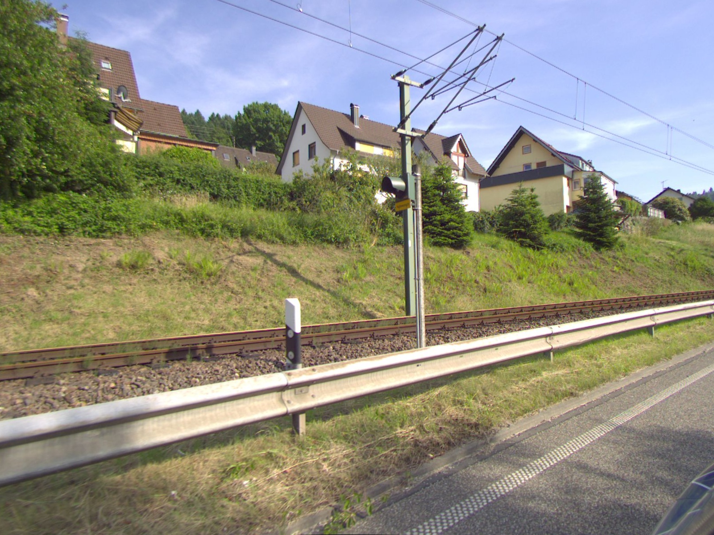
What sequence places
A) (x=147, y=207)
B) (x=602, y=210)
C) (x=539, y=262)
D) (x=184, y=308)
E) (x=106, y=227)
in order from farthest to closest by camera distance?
(x=602, y=210), (x=539, y=262), (x=147, y=207), (x=106, y=227), (x=184, y=308)

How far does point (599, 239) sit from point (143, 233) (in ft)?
103

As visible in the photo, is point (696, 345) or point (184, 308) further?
point (184, 308)

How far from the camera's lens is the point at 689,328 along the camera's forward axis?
30.7ft

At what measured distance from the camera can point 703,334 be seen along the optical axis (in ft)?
29.4

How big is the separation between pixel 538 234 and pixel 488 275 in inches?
382

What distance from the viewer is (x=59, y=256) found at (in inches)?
479

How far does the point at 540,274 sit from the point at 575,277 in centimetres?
267

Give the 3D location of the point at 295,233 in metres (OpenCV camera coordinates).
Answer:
(-2.55, -1.34, 18.19)

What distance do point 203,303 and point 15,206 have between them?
669 cm

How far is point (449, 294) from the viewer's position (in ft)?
60.9

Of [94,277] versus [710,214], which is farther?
[710,214]

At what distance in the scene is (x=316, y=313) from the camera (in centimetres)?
1376

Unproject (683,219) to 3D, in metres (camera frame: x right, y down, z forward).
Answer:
(40.75, -5.80, 55.87)

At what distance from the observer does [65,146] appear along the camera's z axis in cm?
1380

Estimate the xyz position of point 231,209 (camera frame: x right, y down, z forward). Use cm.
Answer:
(-531, -235, 1855)

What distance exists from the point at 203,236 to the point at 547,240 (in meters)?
21.5

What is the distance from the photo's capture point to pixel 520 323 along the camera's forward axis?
9.72 meters

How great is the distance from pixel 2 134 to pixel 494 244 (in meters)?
22.7

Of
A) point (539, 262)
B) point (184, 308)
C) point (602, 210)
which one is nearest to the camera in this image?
point (184, 308)

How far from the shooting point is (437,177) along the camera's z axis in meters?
24.0

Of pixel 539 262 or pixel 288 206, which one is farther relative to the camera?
pixel 539 262

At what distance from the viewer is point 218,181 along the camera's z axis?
18.9 metres
